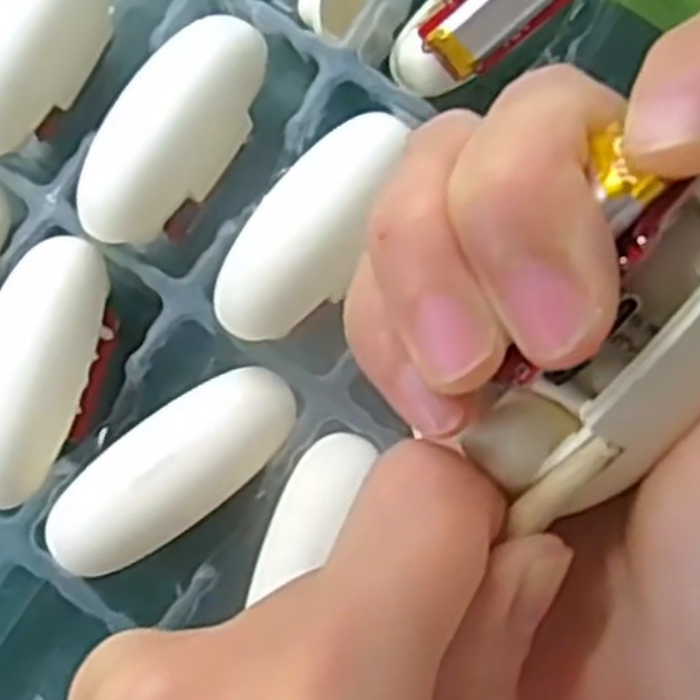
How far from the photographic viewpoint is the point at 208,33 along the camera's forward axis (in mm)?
243

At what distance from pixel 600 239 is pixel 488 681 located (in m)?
0.058

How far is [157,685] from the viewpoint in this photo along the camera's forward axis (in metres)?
0.120

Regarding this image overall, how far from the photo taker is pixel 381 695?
0.113 m

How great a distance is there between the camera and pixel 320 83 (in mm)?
238

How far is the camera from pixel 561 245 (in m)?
0.107

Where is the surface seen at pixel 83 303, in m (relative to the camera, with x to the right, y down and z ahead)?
(-0.067, -0.012, 0.244)

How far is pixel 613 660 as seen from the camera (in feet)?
0.435

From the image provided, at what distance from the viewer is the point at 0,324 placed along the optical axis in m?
0.237

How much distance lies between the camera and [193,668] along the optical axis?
0.399ft

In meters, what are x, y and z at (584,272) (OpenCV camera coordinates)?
(0.026, -0.009, 0.107)

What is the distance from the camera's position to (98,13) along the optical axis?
0.816 feet

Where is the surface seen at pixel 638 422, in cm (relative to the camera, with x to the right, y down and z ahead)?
(3.6, 0.9, 12.3)
